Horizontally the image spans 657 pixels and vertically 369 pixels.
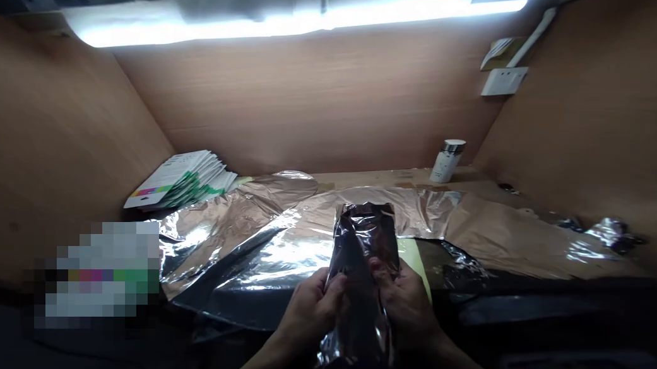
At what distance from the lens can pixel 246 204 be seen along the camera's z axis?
632 mm

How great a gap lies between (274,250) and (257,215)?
0.166 metres

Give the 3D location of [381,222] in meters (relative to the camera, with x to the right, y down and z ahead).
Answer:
(0.087, 0.084, 0.333)

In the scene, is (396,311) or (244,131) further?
(244,131)

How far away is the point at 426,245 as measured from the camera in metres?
0.460

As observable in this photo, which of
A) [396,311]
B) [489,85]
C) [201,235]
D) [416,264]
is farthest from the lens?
[489,85]

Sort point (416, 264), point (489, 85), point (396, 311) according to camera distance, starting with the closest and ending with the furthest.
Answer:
point (396, 311) → point (416, 264) → point (489, 85)

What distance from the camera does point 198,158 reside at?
0.662 m

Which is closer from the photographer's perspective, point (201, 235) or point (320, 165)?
point (201, 235)

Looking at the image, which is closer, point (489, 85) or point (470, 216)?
point (470, 216)

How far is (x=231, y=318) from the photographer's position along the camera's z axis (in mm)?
341

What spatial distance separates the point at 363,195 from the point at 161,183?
2.016ft

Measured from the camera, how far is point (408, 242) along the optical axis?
47.0cm

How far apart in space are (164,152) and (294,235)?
61.8cm

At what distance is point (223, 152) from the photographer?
0.798m

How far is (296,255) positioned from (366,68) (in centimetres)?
69.4

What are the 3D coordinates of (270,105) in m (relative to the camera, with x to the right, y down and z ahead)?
(-0.195, -0.346, 0.658)

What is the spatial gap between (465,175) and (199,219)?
919 millimetres

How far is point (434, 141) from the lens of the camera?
2.403ft

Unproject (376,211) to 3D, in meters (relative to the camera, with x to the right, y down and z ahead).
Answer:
(0.080, 0.061, 0.337)

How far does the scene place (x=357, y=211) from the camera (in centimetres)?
33.7

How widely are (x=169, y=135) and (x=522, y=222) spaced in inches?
46.48

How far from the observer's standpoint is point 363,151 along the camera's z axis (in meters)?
0.758
